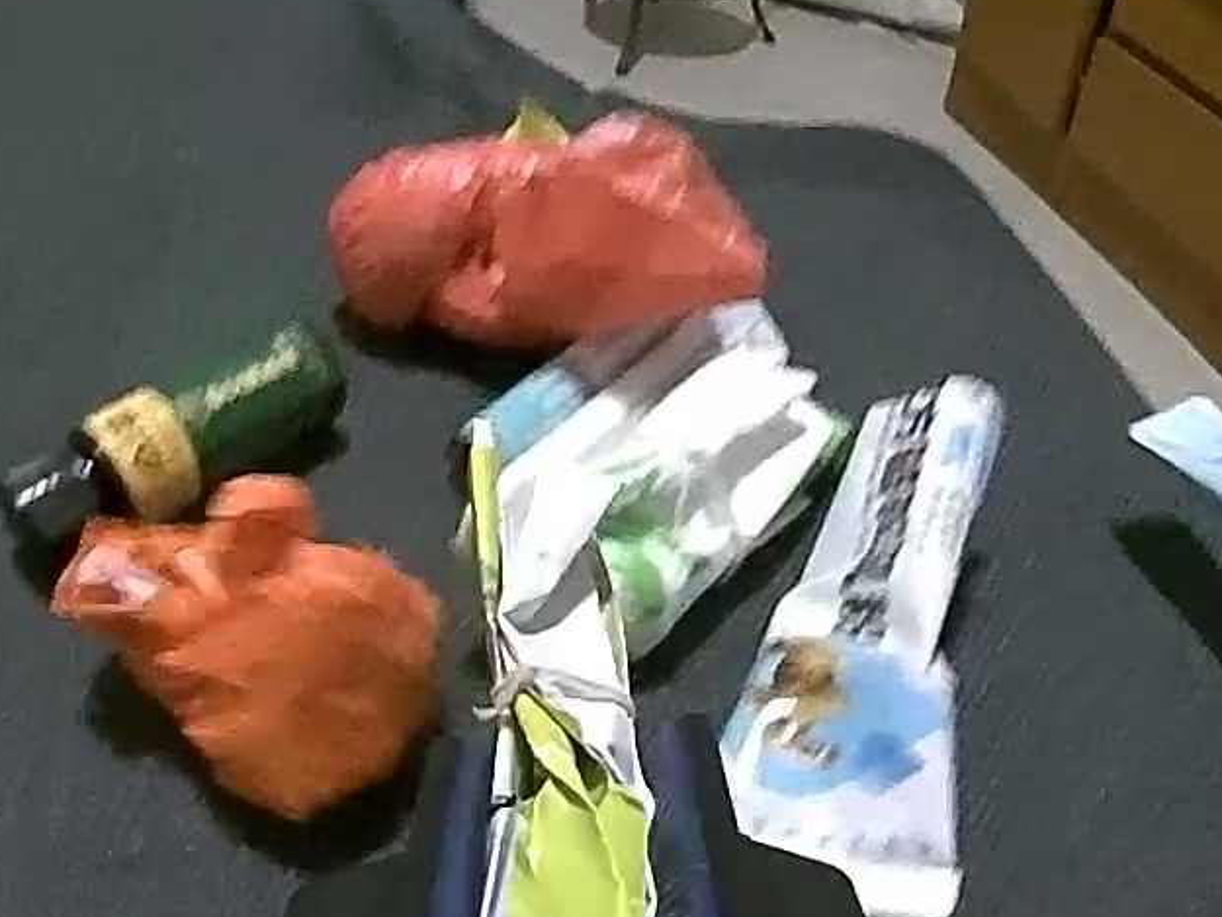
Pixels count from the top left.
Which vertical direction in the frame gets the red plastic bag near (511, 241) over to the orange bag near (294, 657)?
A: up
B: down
B

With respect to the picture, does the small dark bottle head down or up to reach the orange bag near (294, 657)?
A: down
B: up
A

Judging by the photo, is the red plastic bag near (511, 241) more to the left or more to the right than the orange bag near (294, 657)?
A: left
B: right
B

